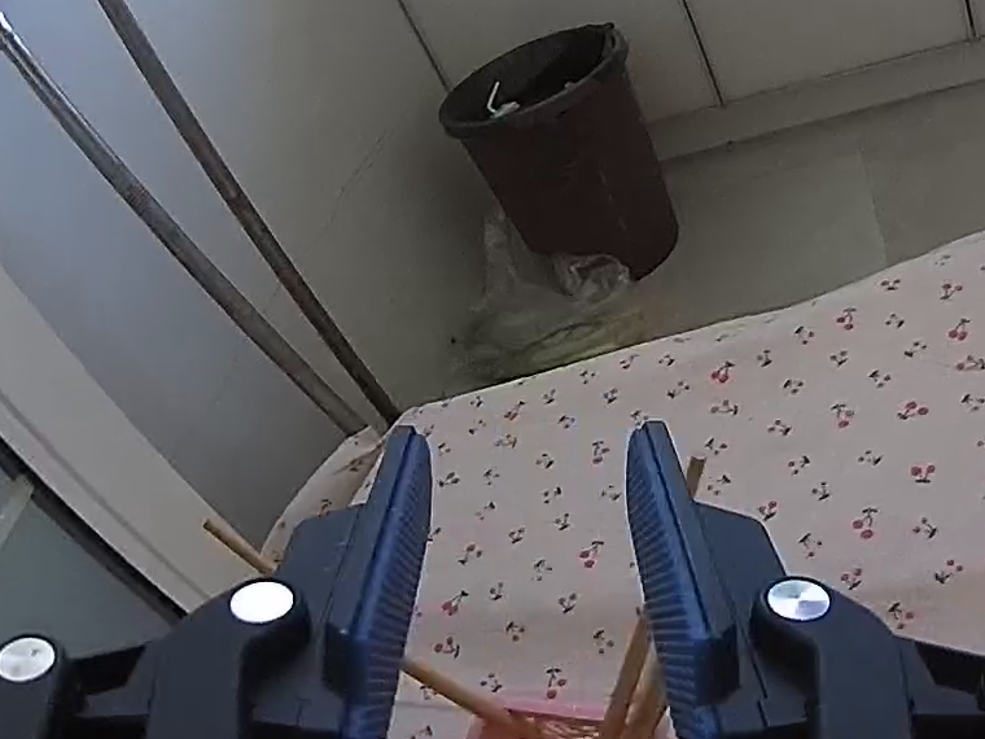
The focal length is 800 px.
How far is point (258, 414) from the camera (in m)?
0.730
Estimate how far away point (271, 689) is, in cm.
6.8
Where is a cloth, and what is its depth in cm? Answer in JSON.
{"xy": [984, 437], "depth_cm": 36.8}
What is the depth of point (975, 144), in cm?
98.4
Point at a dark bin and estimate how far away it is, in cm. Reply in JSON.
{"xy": [567, 162], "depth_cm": 96.9}
